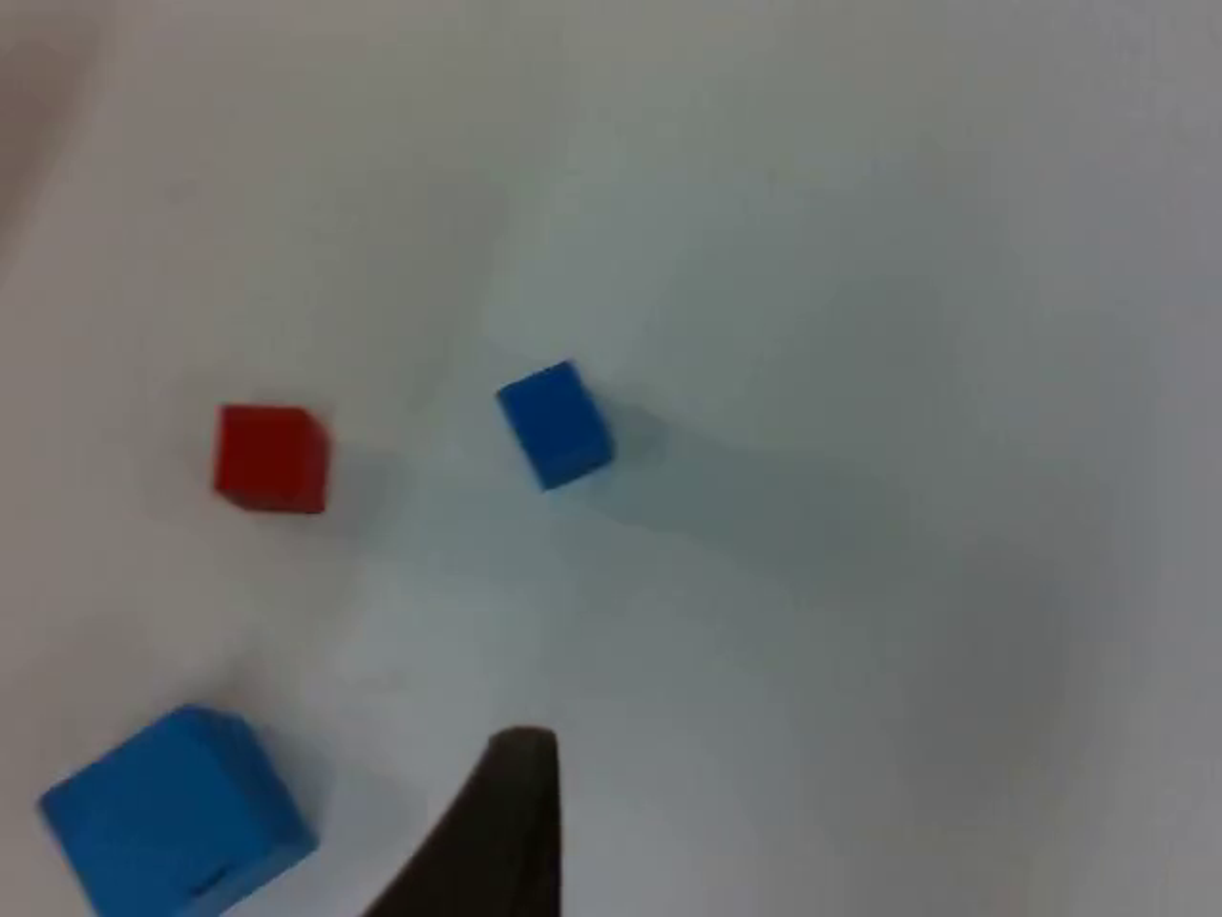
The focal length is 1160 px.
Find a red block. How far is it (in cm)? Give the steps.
Pixel: (273, 449)
Endpoints: (217, 455), (327, 462)
Span in the image = sqrt((327 - 217)^2 + (462 - 455)^2) = 110 px
True span: about 3.6 cm
Distance = focal length * true span / span in the image = 1160 * 3.6 / 110 = 38.0 cm
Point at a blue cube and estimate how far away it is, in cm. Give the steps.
Pixel: (554, 415)
Endpoints: (533, 374), (583, 475)
Span in the image = sqrt((583 - 533)^2 + (475 - 374)^2) = 113 px
True span: about 3.8 cm
Distance = focal length * true span / span in the image = 1160 * 3.8 / 113 = 39.0 cm
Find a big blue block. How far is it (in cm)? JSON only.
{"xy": [180, 822], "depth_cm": 32.1}
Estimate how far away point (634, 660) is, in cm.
38.1
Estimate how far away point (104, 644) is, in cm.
38.7
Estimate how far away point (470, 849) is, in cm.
9.0
